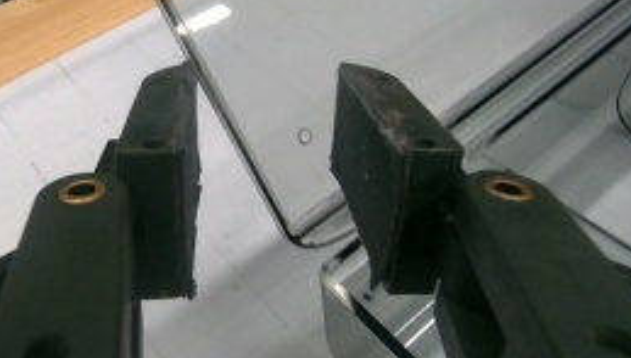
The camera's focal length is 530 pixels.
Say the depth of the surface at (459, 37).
About 21.4 centimetres.

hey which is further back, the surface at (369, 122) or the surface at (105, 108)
The surface at (105, 108).

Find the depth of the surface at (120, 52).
About 21.3 centimetres.

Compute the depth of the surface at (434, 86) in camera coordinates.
About 19.6 centimetres.

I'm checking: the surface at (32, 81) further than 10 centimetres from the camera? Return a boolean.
True

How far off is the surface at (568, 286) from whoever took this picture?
About 6.3 centimetres.

